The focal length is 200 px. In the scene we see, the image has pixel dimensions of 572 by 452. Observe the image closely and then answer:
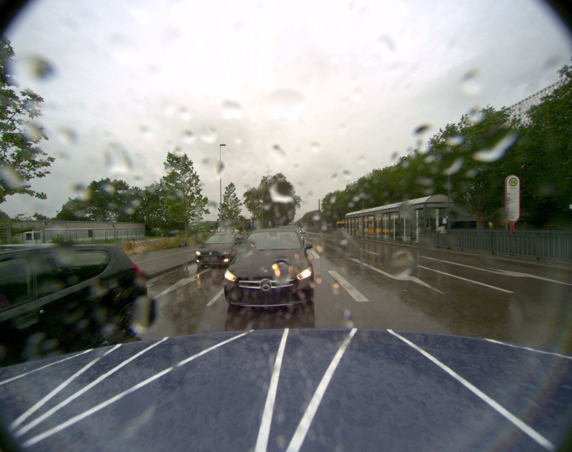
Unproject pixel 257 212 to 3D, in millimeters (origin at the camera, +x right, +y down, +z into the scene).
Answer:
(-8891, -4797, 60339)

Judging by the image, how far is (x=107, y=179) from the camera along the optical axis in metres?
57.4

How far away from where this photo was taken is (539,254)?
6.67 m

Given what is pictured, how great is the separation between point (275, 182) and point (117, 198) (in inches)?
1801

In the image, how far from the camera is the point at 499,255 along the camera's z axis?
311 inches

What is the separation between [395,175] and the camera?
43172 mm

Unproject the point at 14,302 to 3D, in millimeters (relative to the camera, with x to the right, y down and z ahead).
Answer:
(-2468, 673, 1820)

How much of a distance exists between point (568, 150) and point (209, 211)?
3288cm

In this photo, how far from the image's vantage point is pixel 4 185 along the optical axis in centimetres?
672

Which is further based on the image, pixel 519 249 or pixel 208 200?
pixel 208 200

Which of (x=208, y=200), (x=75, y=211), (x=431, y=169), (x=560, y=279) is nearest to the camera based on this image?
(x=560, y=279)

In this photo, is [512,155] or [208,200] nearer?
[208,200]

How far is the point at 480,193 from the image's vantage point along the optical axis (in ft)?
104

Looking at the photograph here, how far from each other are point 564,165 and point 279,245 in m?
29.4

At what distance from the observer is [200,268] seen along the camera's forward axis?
25.3ft

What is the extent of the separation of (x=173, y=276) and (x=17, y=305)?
6165 millimetres

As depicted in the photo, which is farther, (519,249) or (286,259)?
(519,249)

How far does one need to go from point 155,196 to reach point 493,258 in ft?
217

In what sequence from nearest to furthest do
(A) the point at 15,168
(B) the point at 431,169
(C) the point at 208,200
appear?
(A) the point at 15,168 → (C) the point at 208,200 → (B) the point at 431,169

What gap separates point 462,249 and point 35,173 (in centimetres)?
1831

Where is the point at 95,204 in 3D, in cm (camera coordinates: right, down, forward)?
(-5415, -668, 5667)

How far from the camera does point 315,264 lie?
28.8 feet

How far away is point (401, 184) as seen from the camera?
39632mm
